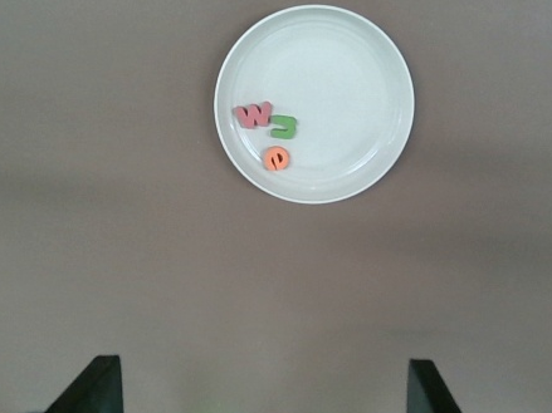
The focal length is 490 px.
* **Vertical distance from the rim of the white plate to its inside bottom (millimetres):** 21
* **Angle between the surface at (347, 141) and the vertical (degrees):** 88
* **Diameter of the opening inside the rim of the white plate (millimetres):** 188
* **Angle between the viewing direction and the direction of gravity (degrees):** 22
